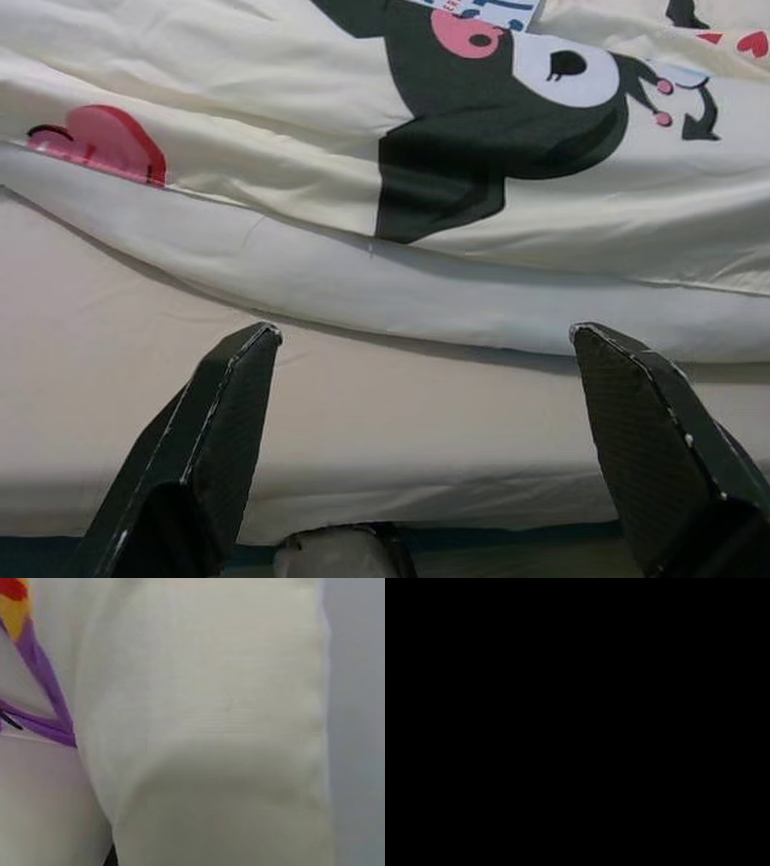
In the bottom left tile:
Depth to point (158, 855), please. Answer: 9.6 centimeters.
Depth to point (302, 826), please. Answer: 9.2 centimeters.
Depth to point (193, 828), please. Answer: 9.3 centimeters.
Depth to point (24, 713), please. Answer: 9.3 centimeters.
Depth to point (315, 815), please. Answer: 9.4 centimeters.
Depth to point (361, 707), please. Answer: 23.5 centimeters.
